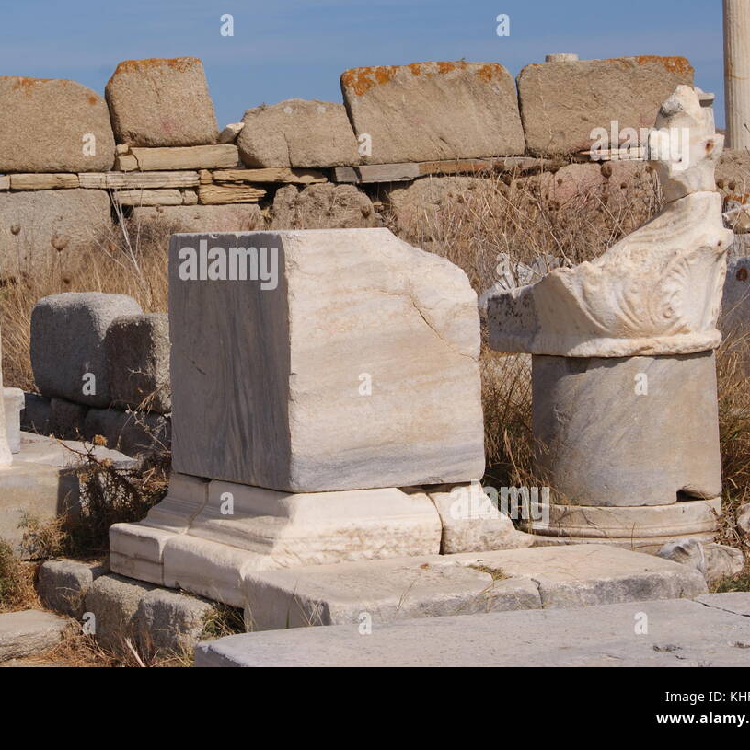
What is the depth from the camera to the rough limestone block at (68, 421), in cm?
857.8
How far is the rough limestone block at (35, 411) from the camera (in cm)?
897.7
